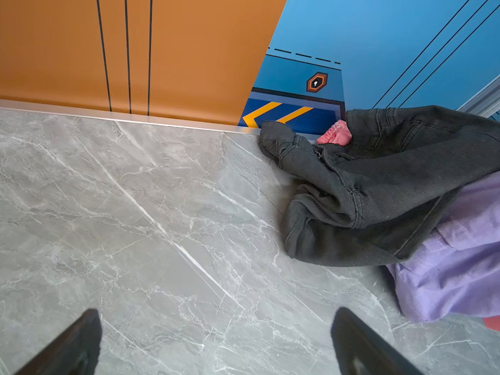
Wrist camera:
In which direction, right or left, would the lavender cloth at column 487, row 267 travel across the frame if it were taken away from the middle?
Right

Which half of the photo should I crop off to remove the lavender cloth at column 487, row 267, right or left?
Right

